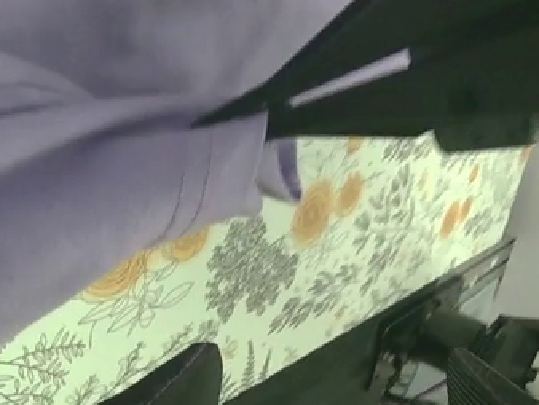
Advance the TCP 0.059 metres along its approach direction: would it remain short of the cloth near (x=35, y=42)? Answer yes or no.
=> yes
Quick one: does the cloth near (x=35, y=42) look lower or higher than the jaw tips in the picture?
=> higher
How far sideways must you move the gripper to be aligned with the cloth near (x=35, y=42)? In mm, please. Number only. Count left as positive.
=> +89
